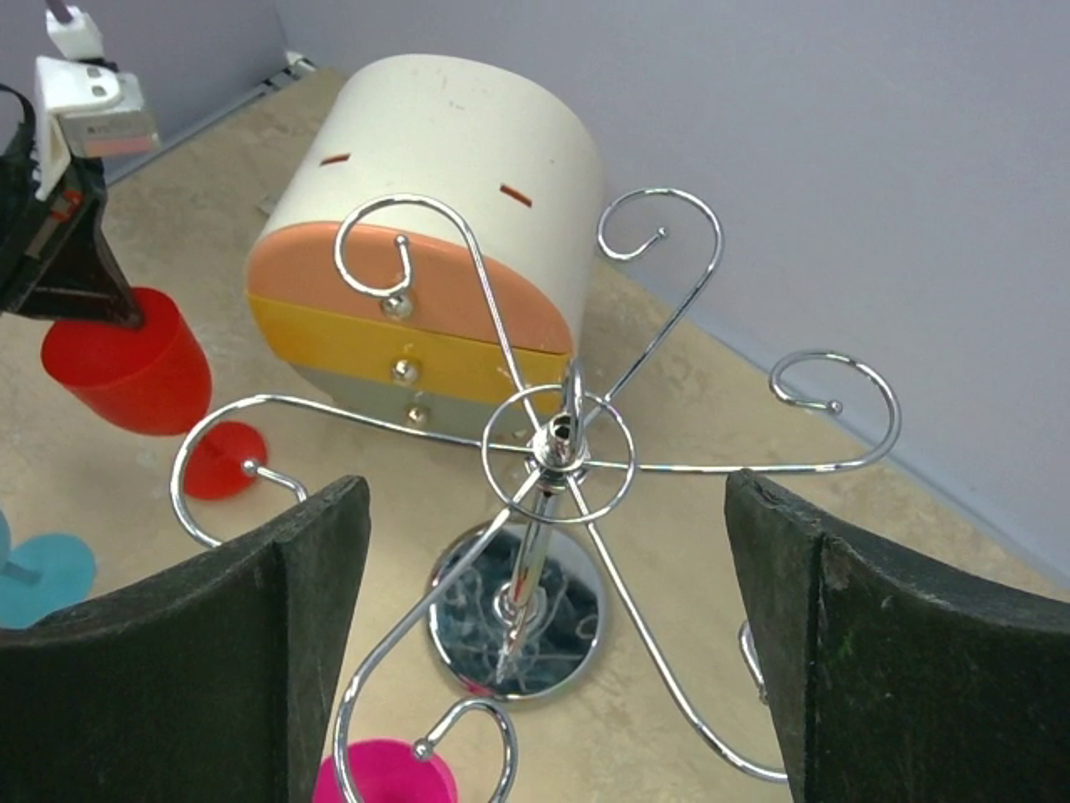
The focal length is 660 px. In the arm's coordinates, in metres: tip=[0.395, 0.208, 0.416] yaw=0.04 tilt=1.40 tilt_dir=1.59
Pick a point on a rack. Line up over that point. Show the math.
Rack: at (560, 439)
Going straight down, the gripper lands at: (499, 681)
Error right in the picture: about 0.013 m
Error up in the picture: about 0.044 m
Picture right, in the arm's axes = (cos(yaw), sin(yaw)) = (cos(0.04), sin(0.04)) = (0.999, 0.040)
Picture up, in the arm's axes = (-sin(yaw), cos(yaw)) = (-0.040, 0.999)
Move = error right * picture right + error up * picture up = 0.013 * (0.999, 0.040) + 0.044 * (-0.040, 0.999) = (0.011, 0.044) m
Goal = tip + move = (0.395, 0.208) + (0.011, 0.044) = (0.406, 0.252) m
Length of the move = sqrt(0.011^2 + 0.044^2) = 0.045 m
Already lined up (within 0.02 m)? 0.045 >= 0.02, so no
